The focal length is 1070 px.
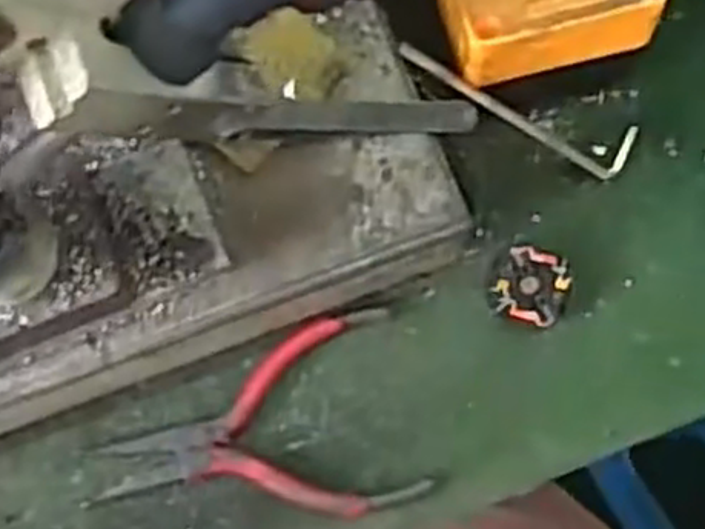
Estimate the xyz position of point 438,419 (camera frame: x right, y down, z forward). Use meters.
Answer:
(0.032, 0.057, 0.395)

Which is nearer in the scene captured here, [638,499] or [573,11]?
[573,11]

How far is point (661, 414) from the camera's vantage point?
0.398 metres

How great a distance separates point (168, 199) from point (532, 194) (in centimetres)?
14.4

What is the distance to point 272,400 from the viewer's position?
1.305ft

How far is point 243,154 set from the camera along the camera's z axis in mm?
368

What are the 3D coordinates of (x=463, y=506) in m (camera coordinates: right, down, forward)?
(0.040, 0.087, 0.388)

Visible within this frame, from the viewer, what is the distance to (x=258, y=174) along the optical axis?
0.366m

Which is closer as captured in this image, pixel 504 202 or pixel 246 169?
pixel 246 169

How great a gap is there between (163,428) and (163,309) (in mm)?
56

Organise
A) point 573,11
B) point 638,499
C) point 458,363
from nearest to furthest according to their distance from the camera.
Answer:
point 573,11
point 458,363
point 638,499

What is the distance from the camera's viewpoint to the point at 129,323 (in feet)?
1.170

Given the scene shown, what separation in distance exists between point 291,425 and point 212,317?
6.1 cm

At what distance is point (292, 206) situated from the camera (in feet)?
1.192

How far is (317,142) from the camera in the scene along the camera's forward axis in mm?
371

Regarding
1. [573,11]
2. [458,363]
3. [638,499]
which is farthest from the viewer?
[638,499]

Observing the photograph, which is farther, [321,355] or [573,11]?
[321,355]

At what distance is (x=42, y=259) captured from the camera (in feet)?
1.041

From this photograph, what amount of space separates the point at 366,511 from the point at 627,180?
16.0 centimetres

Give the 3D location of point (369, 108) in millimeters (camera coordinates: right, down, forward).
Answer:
(6, -53, 366)

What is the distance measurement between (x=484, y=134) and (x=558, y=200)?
0.039 metres

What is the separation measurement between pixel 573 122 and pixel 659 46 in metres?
0.049

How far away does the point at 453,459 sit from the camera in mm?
391
